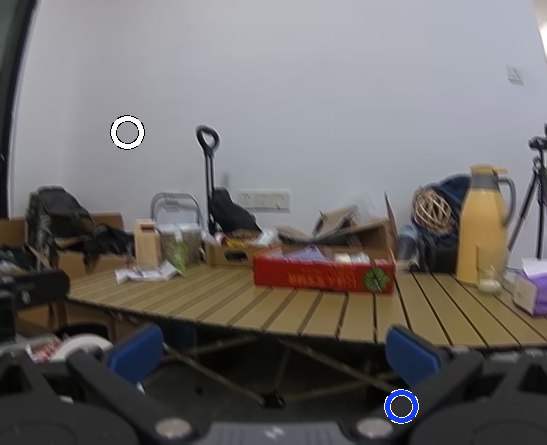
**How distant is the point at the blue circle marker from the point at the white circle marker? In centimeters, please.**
~200.9 centimetres

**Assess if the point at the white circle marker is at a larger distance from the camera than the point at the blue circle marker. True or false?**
true

